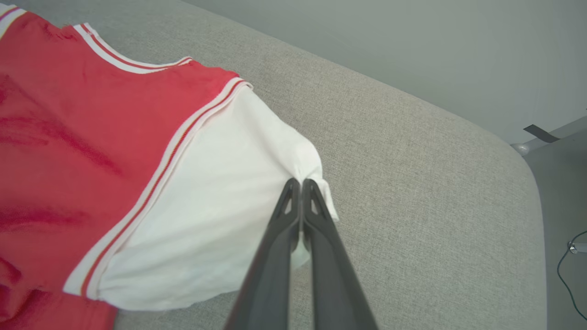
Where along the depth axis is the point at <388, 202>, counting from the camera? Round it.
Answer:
around 0.22 m
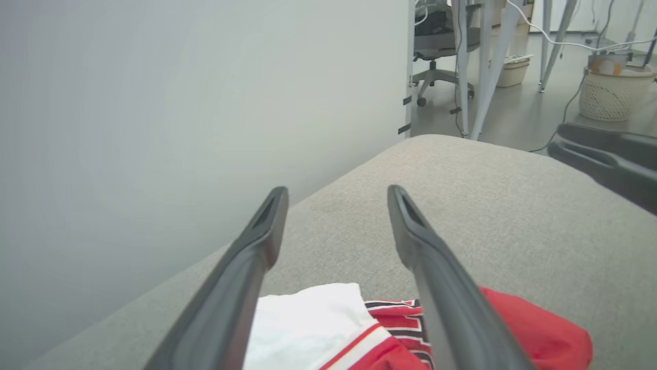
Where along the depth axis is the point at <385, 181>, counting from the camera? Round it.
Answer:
around 0.45 m
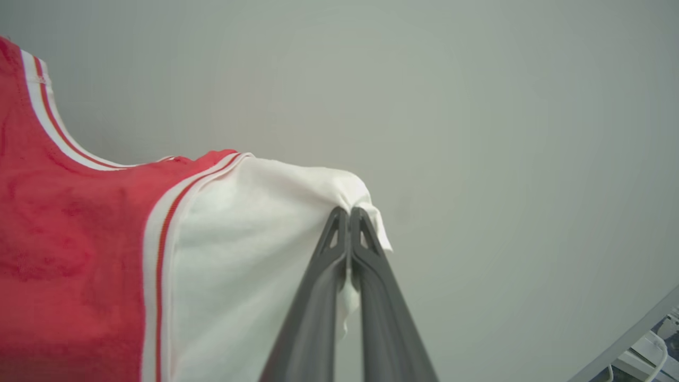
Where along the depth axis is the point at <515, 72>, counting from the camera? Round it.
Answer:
around 0.29 m
